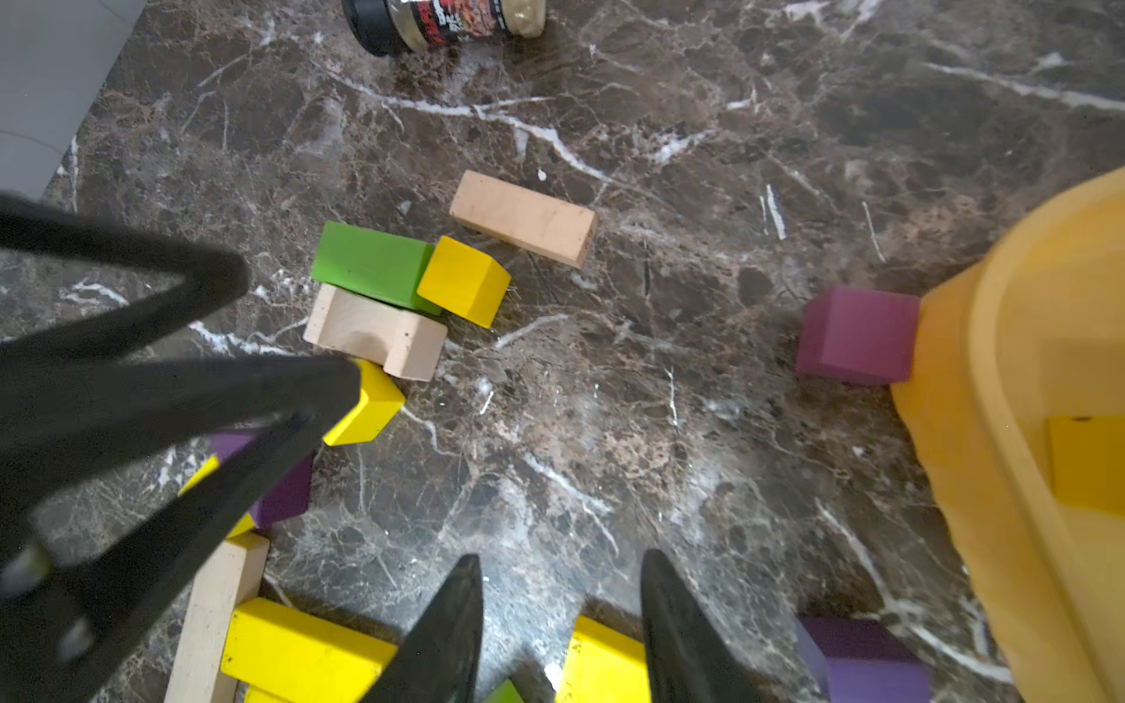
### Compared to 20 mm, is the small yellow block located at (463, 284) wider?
Yes.

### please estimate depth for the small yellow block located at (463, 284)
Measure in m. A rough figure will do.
0.19 m.

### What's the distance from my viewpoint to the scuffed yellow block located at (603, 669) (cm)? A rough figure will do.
16 cm.

